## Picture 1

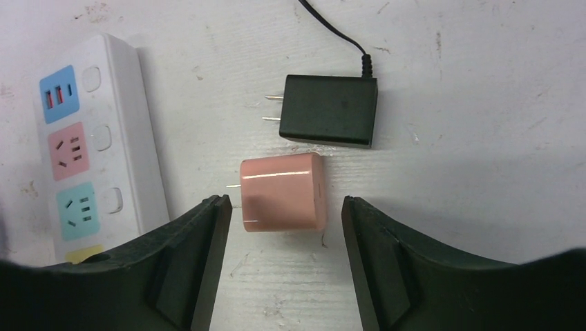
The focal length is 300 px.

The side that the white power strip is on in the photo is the left.
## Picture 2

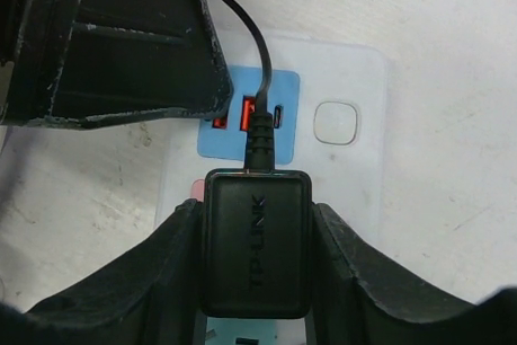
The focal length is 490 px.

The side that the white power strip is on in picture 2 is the right.
